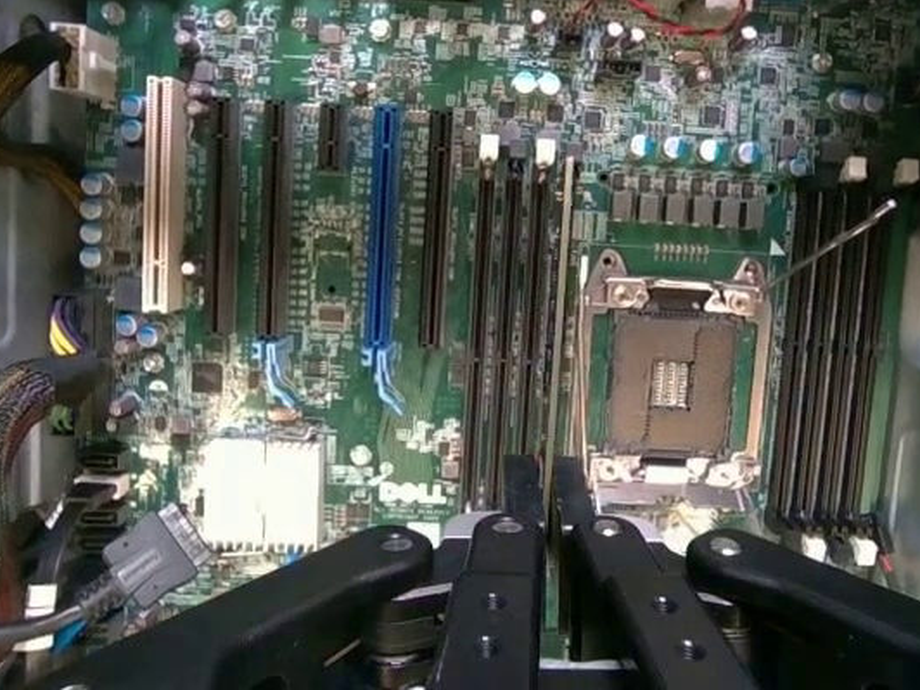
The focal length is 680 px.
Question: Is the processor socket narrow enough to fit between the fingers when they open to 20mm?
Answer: No.

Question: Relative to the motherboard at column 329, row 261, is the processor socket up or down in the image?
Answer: Down.

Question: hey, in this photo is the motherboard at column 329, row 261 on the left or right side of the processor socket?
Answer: Left.

